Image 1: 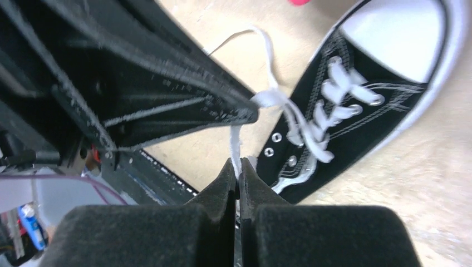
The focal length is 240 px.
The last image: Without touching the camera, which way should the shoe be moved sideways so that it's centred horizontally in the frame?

left

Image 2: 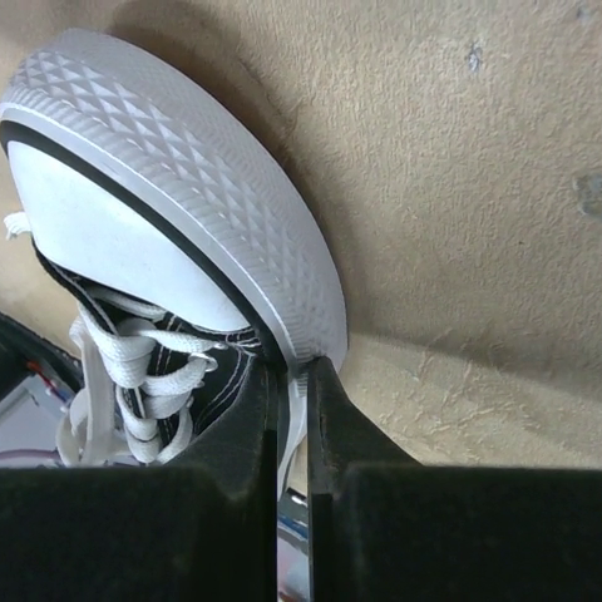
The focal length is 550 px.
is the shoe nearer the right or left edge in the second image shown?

left

